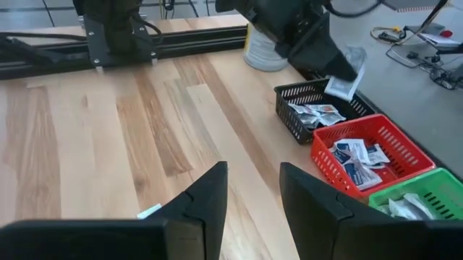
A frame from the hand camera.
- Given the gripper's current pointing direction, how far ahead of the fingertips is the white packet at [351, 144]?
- 265 mm
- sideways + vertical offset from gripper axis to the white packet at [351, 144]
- 187 mm right; 105 mm down
